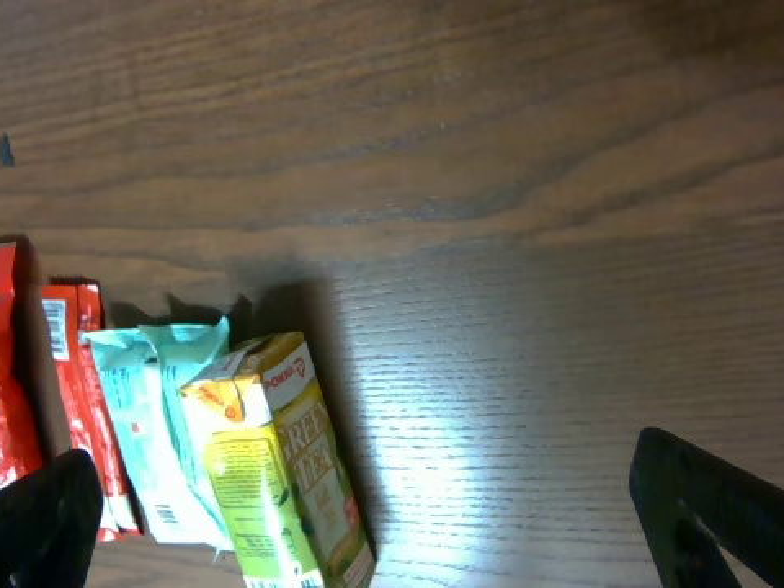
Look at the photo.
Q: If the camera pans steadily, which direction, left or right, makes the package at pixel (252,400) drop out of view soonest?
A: right
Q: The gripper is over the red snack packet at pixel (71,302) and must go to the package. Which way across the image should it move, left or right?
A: right
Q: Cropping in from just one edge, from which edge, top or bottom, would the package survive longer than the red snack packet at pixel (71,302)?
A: top
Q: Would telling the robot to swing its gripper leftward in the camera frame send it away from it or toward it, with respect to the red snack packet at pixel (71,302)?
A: toward it
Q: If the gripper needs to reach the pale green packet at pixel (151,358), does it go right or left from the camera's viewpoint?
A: left
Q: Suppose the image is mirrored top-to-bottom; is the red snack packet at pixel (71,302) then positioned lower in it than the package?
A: yes
